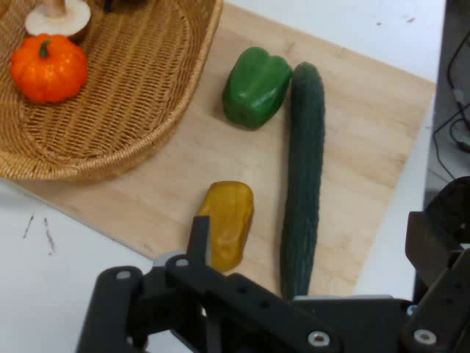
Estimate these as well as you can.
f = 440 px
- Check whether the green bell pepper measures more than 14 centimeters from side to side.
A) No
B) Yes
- A
